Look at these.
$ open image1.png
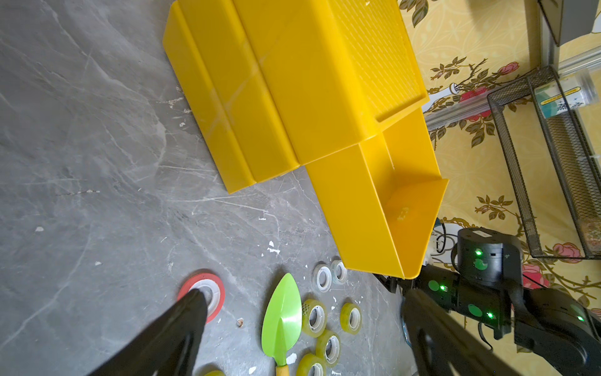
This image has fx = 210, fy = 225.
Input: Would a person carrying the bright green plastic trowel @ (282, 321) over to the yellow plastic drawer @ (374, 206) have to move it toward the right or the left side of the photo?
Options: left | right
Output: right
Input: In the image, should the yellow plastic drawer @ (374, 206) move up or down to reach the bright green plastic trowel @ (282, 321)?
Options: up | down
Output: down
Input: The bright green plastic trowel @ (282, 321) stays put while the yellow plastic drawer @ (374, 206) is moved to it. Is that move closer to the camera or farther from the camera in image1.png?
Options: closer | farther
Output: farther
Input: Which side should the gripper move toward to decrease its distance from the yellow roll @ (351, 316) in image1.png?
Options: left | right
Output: right
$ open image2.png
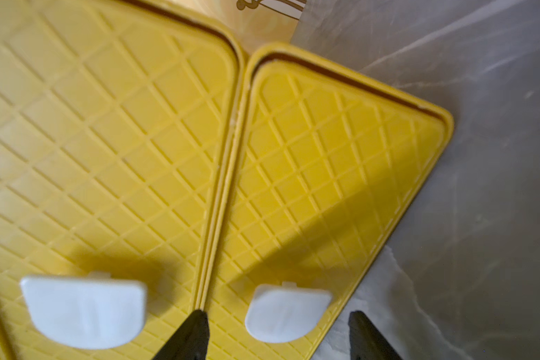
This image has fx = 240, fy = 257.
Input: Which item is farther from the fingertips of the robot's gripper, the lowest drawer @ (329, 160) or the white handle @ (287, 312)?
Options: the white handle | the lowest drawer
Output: the lowest drawer
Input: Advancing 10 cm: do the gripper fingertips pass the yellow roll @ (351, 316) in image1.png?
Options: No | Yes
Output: No
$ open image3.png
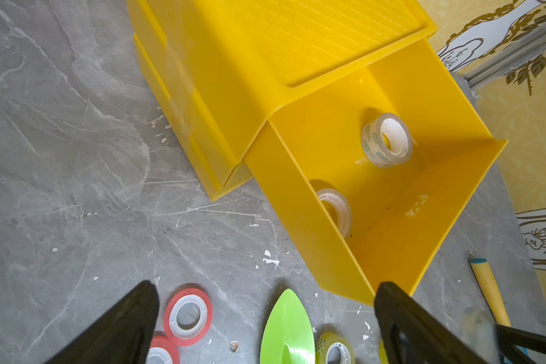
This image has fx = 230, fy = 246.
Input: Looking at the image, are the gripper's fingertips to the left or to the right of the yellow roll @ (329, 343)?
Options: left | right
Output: left
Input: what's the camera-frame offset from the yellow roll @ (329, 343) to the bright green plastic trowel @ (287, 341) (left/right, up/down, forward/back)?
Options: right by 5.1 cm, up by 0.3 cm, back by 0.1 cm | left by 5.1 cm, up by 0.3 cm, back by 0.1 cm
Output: left by 5.1 cm, up by 0.3 cm, back by 0.1 cm
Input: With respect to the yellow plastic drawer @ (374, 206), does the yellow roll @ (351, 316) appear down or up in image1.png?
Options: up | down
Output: down
